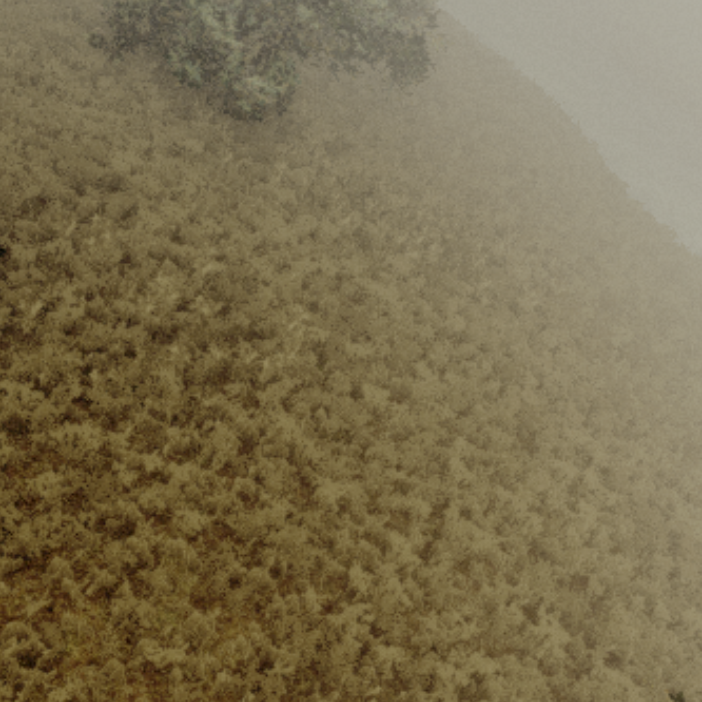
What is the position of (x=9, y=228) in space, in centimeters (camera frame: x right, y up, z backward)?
(-586, 218, -1267)

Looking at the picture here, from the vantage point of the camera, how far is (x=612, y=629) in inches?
427

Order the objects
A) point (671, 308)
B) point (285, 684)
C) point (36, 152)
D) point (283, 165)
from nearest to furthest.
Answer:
point (285, 684) → point (36, 152) → point (283, 165) → point (671, 308)

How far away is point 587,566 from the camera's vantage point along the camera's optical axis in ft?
39.0

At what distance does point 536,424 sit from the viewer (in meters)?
14.1

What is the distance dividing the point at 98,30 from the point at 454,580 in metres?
17.1

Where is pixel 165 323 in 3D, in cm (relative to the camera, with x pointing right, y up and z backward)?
(-320, 52, -1255)

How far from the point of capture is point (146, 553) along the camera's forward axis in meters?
9.34

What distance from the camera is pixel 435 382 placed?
13.8 metres

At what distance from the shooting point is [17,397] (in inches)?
414

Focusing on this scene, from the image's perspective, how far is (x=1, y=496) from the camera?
909cm

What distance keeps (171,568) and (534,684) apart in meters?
5.41

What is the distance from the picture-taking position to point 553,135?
29.9 metres

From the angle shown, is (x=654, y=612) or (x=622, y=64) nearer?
(x=654, y=612)

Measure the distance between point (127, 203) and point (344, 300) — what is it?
15.8ft

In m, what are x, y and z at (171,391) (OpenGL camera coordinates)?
(-2.80, -0.62, -11.42)

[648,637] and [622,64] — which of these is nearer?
[648,637]

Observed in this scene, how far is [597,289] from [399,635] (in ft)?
46.8

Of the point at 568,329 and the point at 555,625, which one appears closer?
the point at 555,625

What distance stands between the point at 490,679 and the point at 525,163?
20.9 metres

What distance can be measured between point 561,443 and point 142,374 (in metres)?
8.51

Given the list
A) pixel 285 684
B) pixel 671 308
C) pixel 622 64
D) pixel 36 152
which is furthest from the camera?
pixel 622 64

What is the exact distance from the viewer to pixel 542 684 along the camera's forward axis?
10.0 meters
